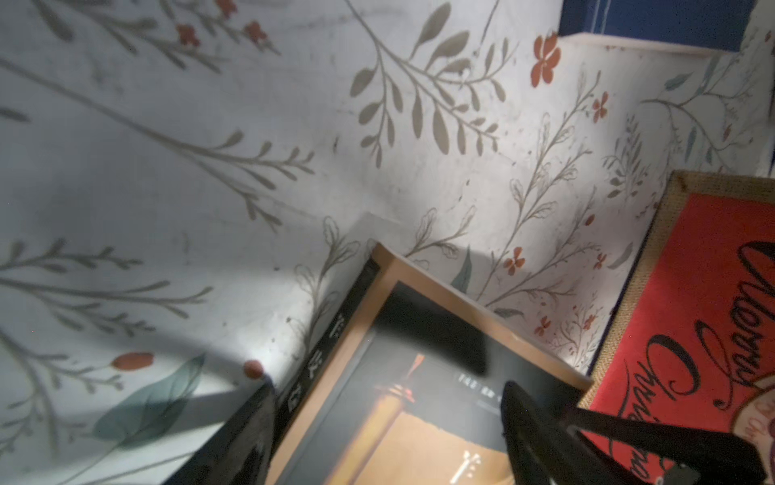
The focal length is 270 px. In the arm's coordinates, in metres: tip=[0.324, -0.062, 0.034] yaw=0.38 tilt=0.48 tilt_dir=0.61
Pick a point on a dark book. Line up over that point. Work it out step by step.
Dark book: at (391, 415)
Spot straight below the gripper: (387, 395)
Offset right in the image ≈ -0.002 m
Offset up in the image ≈ -0.001 m
Image right, in the arm's axes = (cos(yaw), sin(yaw)) = (cos(0.38), sin(0.38)) = (0.929, 0.371)
Image up, in the arm's axes = (-sin(yaw), cos(yaw)) = (-0.371, 0.929)
Move = offset right × image right + offset up × image up = -0.002 × (0.929, 0.371) + (-0.001) × (-0.371, 0.929) = (-0.001, -0.002) m
Target = tip + move = (0.324, -0.062) + (-0.001, -0.002) = (0.323, -0.064) m
Length of the move = √((-0.001)² + (-0.002)²) = 0.002 m
Already lined up (within 0.02 m)? 0.002 < 0.02, so yes
